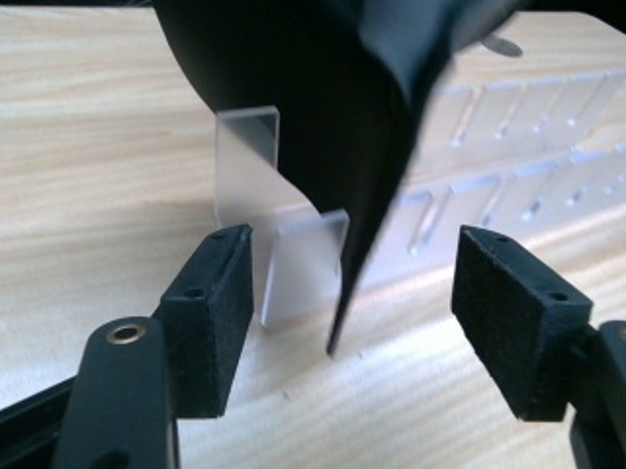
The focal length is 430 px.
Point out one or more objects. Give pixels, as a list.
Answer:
- clear tray [527,159]
- box [368,147]

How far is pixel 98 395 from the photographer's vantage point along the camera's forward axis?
5.6 cm

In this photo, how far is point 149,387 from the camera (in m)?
0.06

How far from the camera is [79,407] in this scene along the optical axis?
5.4cm

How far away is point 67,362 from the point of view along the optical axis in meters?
0.19

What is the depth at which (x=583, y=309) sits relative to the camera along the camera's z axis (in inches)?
2.84

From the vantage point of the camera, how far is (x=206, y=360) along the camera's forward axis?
76 millimetres
